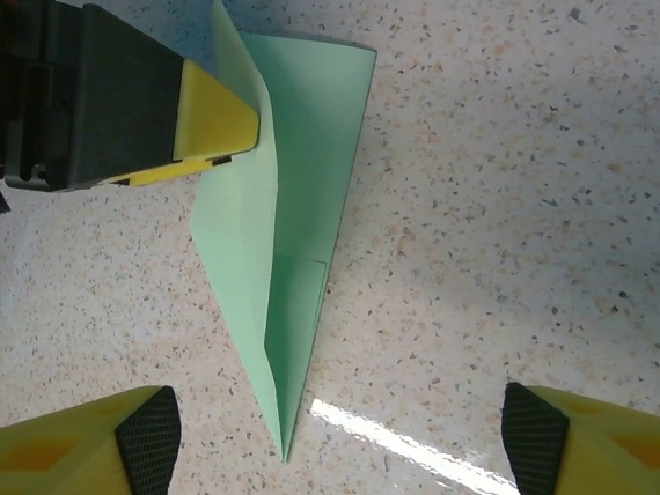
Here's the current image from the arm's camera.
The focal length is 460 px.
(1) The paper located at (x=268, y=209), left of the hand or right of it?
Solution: left
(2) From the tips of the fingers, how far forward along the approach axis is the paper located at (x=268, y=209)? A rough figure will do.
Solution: 126 mm
